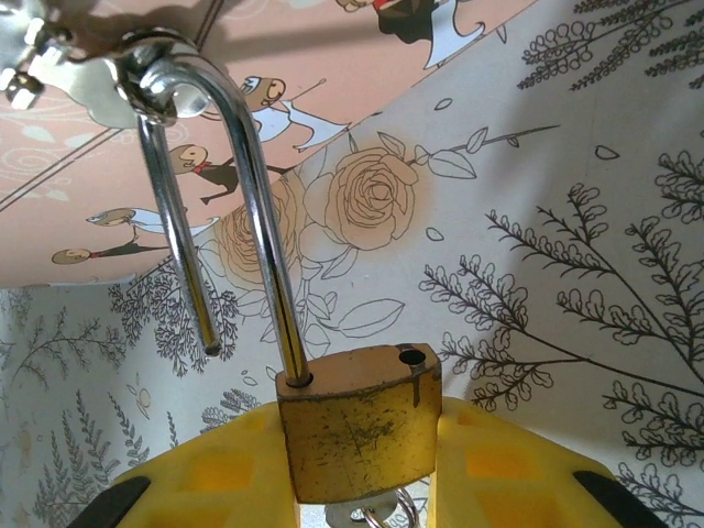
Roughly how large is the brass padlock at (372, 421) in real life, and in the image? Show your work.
True span: about 3.0 cm
Opposite edges: (285, 436), (442, 410)
Apparent span = sqrt((442 - 285)^2 + (436 - 410)^2) = 159 px
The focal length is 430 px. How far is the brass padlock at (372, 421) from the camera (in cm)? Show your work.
Depth = focal length * true span / apparent span = 430 * 3.0 / 159 = 8.1 cm
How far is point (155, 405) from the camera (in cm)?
16.4
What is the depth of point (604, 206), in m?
0.081
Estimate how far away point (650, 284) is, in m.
0.077
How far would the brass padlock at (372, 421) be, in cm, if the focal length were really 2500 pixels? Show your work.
Depth = focal length * true span / apparent span = 2500 * 3.0 / 159 = 47.2 cm
